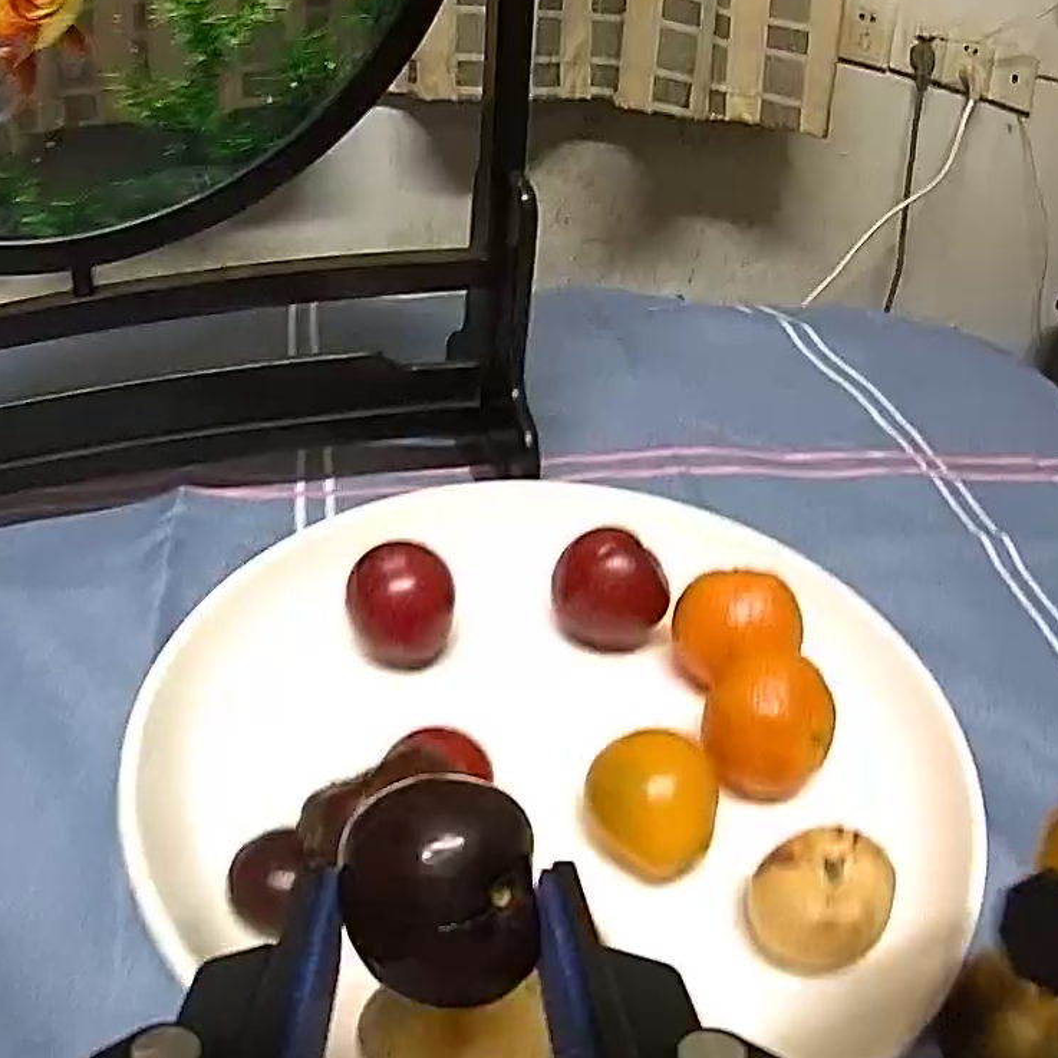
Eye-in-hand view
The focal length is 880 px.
### Right or left: which direction should I push the orange at pixel (x=764, y=711) to widen its gap from the photo's centre line?
right

### If the arm slides the small dark purple round fruit at pixel (x=437, y=892) to the left in the image, does that move it away from or toward the orange at pixel (x=764, y=711)?
away from

